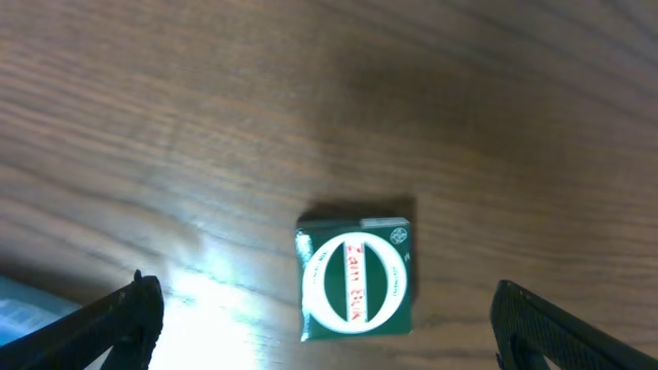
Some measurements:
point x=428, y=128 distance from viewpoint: 20.4 centimetres.
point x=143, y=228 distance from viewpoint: 19.9 centimetres.
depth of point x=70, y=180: 19.4 centimetres.
